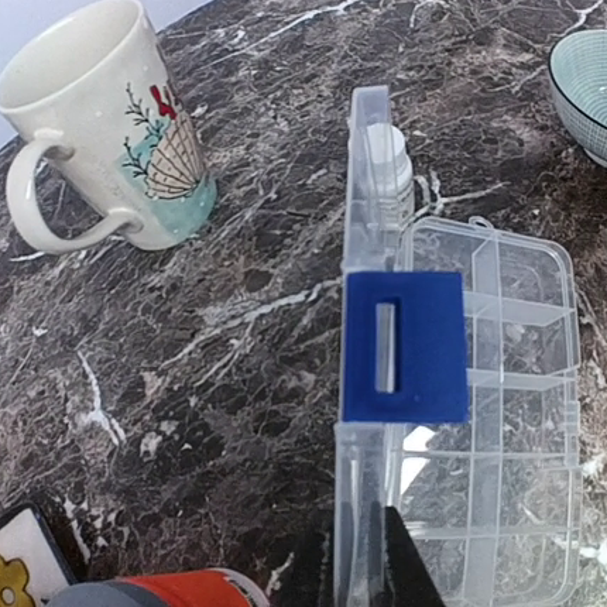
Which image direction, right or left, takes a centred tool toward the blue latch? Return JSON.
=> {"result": "right"}
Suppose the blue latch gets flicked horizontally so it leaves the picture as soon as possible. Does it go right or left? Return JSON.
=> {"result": "right"}
